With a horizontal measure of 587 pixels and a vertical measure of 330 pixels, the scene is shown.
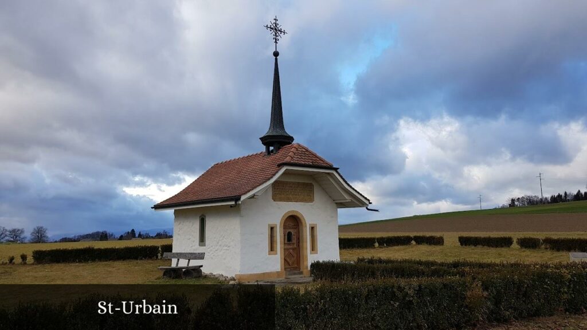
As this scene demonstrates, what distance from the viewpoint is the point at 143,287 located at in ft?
47.5

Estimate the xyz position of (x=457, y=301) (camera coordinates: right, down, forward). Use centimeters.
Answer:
(343, 284, 831)

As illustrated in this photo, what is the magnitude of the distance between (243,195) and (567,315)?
391 inches

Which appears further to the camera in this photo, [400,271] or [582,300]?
[400,271]

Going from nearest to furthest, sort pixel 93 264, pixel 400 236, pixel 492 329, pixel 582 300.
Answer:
pixel 492 329 → pixel 582 300 → pixel 93 264 → pixel 400 236

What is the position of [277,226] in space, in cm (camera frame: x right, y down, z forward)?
(-64, 249, 1611)

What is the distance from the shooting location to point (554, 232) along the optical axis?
40312 millimetres

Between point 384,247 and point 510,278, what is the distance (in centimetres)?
2704

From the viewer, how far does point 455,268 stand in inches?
437

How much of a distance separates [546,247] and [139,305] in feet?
94.6

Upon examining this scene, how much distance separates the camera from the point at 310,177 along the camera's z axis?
1750 centimetres

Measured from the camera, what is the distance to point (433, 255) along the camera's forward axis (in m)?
28.1

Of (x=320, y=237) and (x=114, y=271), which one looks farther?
(x=114, y=271)

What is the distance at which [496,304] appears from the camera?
8.85 m

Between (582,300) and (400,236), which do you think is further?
(400,236)

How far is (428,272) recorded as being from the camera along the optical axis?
11.3 metres

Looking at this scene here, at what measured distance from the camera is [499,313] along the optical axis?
8797 millimetres

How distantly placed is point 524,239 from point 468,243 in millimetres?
4811

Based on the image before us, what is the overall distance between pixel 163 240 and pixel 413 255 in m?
37.6

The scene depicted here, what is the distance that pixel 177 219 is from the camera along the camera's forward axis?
1961 cm

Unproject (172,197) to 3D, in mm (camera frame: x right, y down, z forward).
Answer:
(-6173, 1686, 20359)

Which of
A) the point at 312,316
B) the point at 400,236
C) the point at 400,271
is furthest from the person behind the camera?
the point at 400,236

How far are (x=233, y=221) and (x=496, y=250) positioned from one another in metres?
22.1
